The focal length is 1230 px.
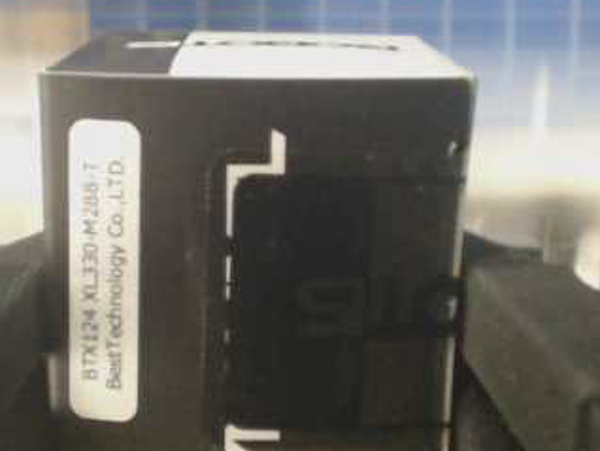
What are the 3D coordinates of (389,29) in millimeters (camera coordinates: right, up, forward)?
(32, 71, 447)

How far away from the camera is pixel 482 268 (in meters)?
0.130

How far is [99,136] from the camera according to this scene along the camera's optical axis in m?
0.128

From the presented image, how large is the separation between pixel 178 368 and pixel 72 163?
0.083 ft

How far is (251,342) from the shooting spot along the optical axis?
133 millimetres

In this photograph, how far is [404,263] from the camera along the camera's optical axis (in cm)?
13.1

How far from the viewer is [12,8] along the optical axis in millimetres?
450

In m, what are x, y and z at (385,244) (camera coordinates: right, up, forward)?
(0.009, -0.002, 0.130)

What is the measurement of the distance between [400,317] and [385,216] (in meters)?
0.011

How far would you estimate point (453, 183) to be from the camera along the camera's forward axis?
0.129m

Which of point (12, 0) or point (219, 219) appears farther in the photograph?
point (12, 0)

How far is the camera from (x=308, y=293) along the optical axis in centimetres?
13.1

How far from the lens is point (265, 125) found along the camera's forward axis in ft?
0.417

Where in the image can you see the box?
[259, 312]

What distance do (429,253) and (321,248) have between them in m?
0.011

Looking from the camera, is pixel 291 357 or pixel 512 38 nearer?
pixel 291 357
